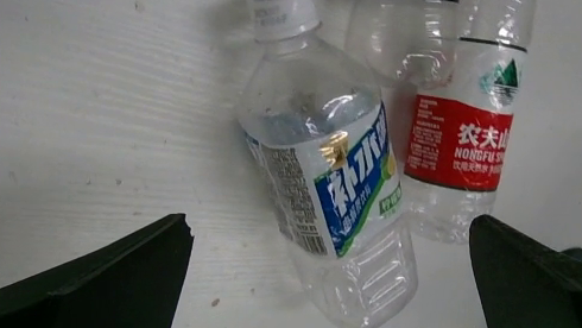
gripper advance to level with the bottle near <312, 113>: 7.1 centimetres
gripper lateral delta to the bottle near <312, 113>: 0.9 centimetres left
